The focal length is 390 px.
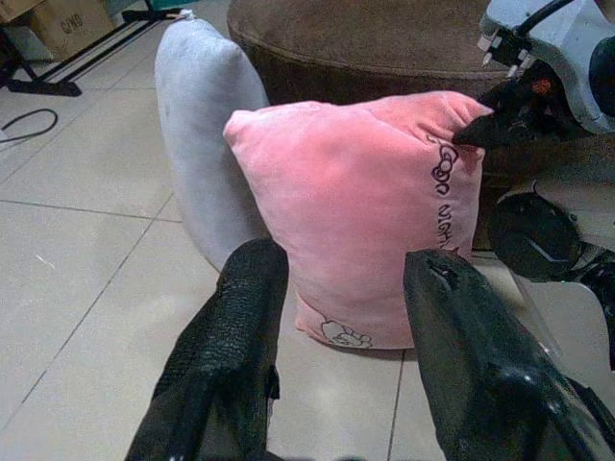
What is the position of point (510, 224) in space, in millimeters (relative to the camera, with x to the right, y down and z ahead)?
(185, -8, 366)

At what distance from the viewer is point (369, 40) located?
1.396ft

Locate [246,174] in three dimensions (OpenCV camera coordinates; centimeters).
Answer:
(-8.2, -7.1, 47.7)

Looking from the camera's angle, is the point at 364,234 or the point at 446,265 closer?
the point at 446,265

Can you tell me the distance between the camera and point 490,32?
240 millimetres

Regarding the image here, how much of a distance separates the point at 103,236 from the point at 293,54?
2.003 ft

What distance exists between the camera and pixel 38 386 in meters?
0.643

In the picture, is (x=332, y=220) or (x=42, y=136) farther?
(x=42, y=136)

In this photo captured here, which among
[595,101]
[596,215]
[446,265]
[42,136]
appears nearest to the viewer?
[446,265]

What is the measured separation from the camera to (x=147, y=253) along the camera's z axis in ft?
2.616

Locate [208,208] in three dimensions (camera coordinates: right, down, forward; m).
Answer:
(-0.159, -0.035, 0.591)

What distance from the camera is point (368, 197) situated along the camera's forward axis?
40.7 centimetres

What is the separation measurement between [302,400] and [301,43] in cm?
48.0

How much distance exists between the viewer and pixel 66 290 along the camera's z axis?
2.522 ft

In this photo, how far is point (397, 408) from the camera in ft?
1.779

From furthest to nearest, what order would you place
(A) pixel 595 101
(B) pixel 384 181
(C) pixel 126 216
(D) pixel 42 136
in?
1. (D) pixel 42 136
2. (C) pixel 126 216
3. (B) pixel 384 181
4. (A) pixel 595 101

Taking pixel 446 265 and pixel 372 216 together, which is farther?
pixel 372 216

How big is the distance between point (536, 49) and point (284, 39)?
1.081 ft

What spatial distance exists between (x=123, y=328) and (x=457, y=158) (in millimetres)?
622

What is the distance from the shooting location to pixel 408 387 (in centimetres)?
55.8

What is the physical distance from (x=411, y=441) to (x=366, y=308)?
0.193m

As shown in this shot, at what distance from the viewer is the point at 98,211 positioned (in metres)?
0.896

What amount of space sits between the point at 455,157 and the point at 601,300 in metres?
0.176
